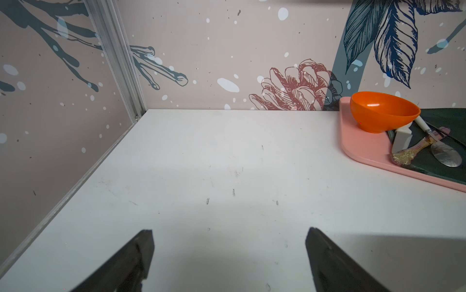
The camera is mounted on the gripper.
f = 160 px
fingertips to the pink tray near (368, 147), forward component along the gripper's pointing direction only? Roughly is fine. About 22 cm
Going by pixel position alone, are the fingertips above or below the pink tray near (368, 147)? Below
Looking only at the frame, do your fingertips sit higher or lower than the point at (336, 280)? Higher
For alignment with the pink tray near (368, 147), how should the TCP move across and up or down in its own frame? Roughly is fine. Right: 27 cm, down: 6 cm
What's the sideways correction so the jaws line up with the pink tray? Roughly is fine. Right: 27 cm
